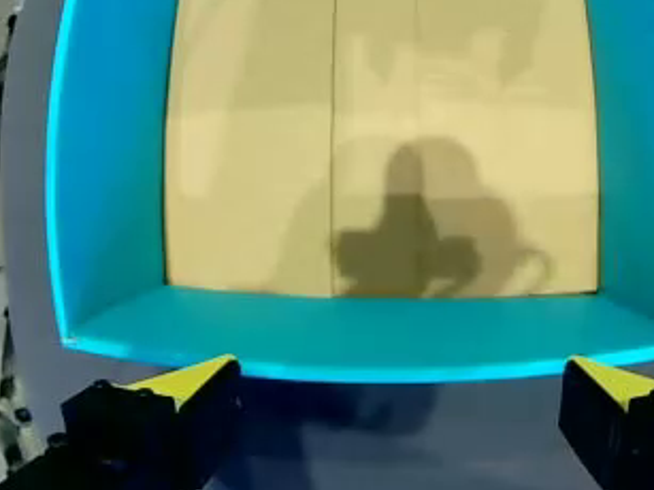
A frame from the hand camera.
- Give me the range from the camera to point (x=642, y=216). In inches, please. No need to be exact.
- Approx. 9 in.
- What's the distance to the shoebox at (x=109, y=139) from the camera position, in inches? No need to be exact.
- Approx. 11 in.
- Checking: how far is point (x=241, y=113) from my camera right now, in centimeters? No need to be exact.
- Approx. 35 cm.
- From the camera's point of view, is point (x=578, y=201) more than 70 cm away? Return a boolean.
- False
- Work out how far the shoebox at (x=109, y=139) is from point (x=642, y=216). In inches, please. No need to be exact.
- Approx. 14 in.
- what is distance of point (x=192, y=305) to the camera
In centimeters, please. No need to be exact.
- Approx. 32 cm.
